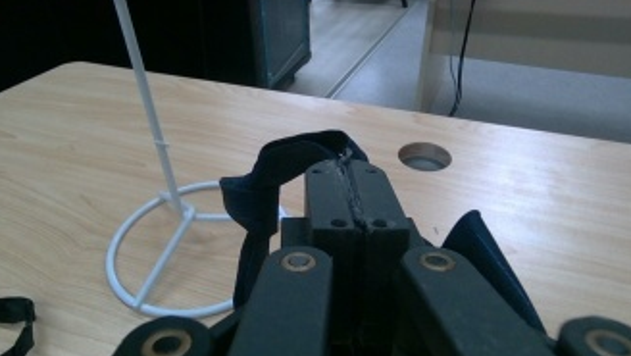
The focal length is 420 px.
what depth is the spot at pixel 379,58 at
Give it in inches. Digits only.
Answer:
90.7
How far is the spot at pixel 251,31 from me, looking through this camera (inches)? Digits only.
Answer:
58.9
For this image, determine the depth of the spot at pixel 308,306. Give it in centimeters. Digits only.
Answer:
6.1
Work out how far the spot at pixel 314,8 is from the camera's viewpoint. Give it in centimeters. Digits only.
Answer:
314.8
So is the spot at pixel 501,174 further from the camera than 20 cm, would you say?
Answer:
Yes.
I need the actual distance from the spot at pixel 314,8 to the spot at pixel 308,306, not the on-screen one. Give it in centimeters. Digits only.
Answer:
334.9
